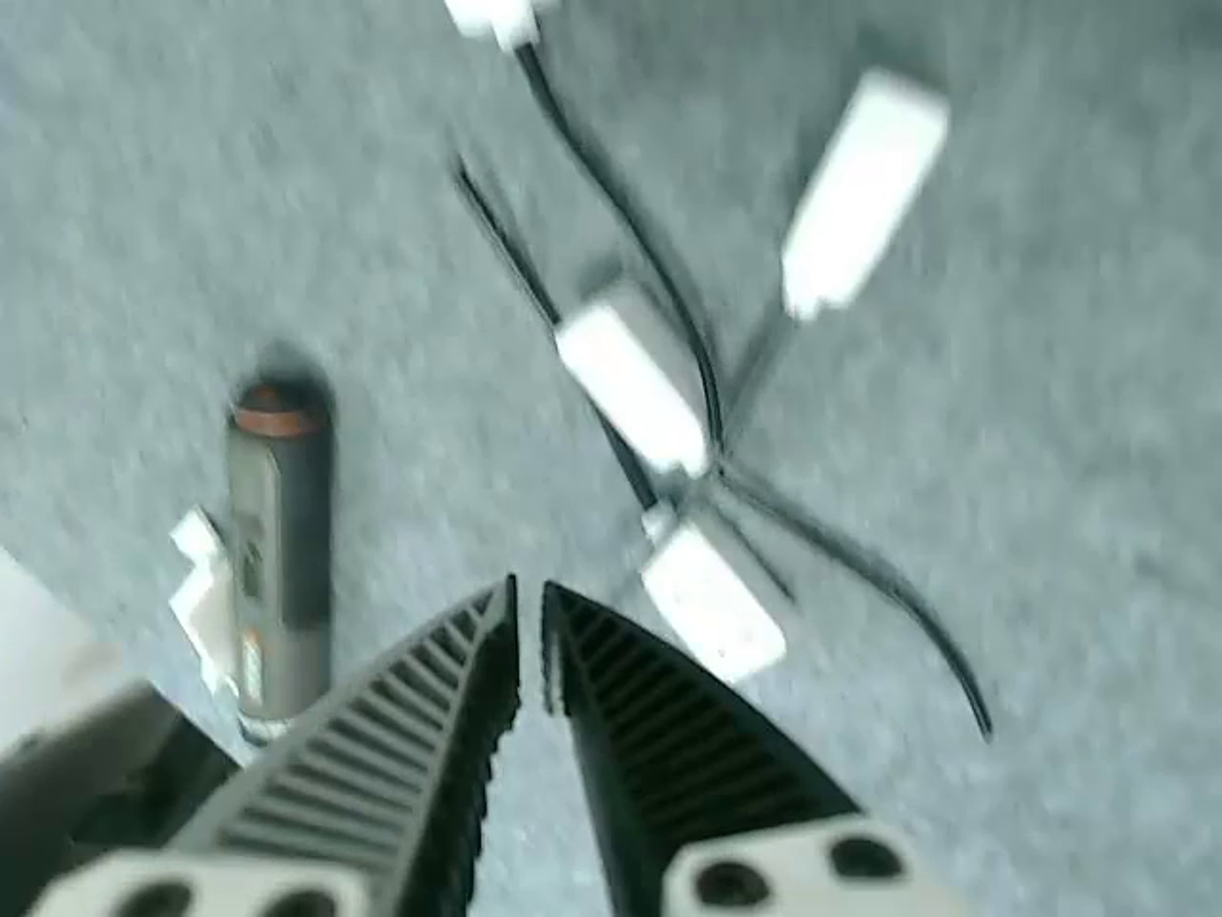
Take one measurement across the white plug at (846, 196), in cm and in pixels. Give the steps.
Actual size ≈ 2.3 cm
Endpoints: (813, 179), (898, 222)
Size in pixels = √((898 - 813)² + (222 - 179)²) = 95 px
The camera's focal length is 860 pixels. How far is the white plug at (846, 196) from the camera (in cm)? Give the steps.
Distance from the camera = focal length × actual size / size in pixels = 860 × 2.3 / 95 = 20.8 cm
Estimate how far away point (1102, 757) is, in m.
0.260
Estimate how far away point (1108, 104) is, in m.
0.200
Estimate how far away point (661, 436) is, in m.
0.248
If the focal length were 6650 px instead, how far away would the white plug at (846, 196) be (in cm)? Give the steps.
Distance from the camera = focal length × actual size / size in pixels = 6650 × 2.3 / 95 = 161.0 cm
